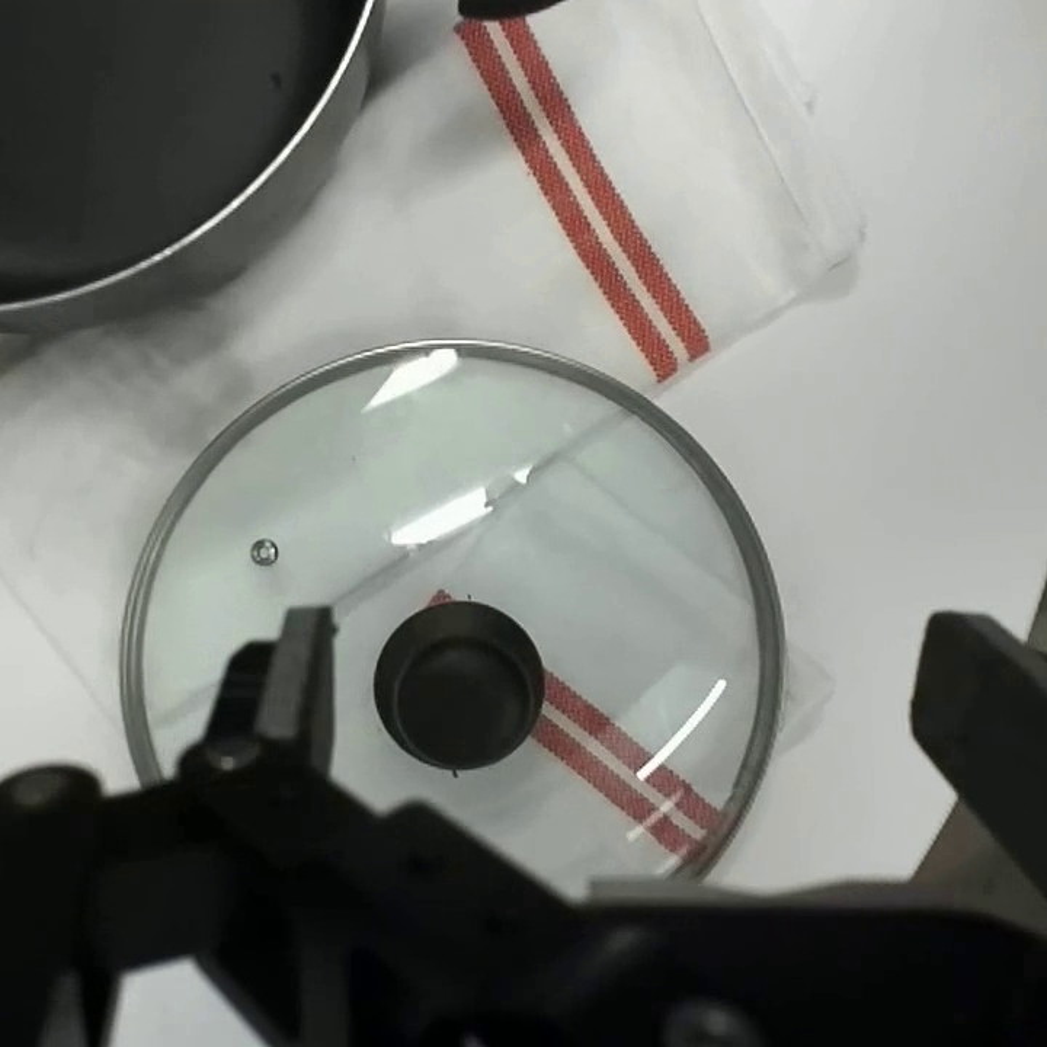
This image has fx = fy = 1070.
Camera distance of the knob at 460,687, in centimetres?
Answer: ~37 centimetres
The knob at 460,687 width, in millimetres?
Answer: ~60 millimetres
